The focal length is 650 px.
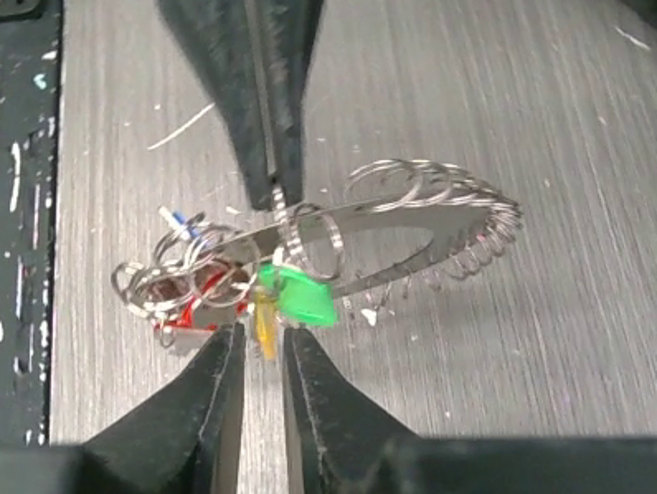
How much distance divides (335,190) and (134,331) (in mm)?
148

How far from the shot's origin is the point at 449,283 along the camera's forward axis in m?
0.38

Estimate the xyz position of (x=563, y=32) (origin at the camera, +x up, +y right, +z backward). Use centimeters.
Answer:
(13.6, 14.9, -42.8)

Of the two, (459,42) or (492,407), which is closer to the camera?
(492,407)

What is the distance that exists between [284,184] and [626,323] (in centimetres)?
27.0

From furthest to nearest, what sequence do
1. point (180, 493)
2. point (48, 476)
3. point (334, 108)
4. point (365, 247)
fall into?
point (334, 108)
point (365, 247)
point (180, 493)
point (48, 476)

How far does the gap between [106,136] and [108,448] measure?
1.242 feet

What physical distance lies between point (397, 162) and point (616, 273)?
13.8cm

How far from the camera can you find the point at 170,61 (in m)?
0.44

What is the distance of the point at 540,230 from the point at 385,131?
11.0cm

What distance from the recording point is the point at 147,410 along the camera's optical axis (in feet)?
0.30

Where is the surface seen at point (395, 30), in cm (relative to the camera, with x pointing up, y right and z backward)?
(14.2, 4.3, -43.6)

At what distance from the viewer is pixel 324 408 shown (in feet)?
0.31

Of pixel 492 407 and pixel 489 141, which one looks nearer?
pixel 492 407

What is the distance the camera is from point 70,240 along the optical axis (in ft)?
1.31

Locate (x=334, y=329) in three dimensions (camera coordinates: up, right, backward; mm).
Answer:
(-47, 3, -373)

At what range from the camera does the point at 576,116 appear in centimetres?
40.8

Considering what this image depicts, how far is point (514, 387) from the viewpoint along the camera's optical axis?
1.174ft

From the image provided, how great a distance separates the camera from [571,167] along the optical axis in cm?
39.8

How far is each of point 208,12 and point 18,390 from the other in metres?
0.31

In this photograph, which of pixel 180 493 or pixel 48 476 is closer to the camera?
pixel 48 476

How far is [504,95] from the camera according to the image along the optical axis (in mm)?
416

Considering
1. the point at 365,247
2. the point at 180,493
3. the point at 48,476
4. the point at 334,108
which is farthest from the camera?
the point at 334,108
